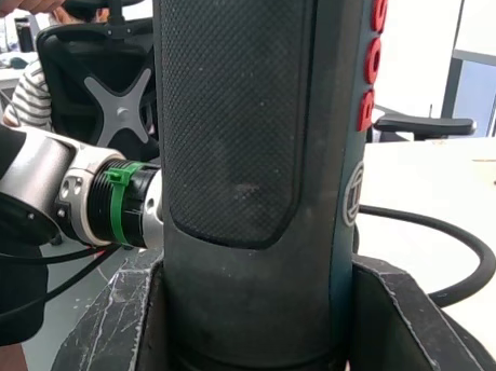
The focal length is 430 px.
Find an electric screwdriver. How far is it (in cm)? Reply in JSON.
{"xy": [269, 41], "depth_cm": 5.7}
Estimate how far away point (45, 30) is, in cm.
107.4
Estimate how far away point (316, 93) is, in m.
0.060
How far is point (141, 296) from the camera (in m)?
0.070
